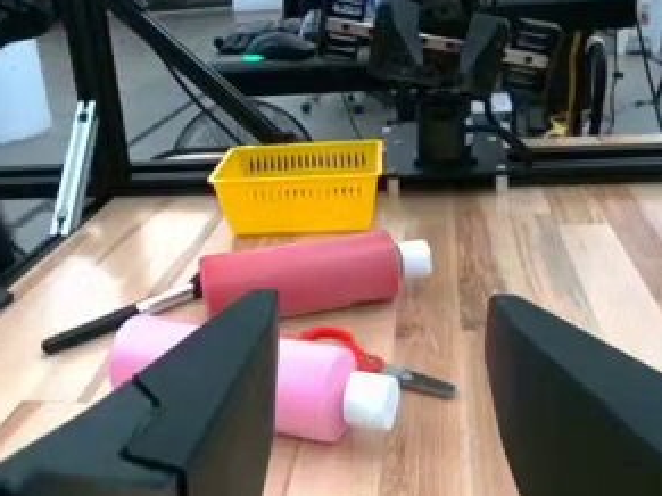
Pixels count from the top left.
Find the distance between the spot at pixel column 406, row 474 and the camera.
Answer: 37.2 cm
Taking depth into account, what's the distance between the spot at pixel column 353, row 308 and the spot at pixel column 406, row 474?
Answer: 17.6 cm
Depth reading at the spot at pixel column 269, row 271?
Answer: 50.4 cm
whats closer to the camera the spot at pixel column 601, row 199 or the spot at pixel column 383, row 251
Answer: the spot at pixel column 383, row 251
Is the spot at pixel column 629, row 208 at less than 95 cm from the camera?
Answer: yes
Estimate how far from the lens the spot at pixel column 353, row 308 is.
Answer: 53.3 cm
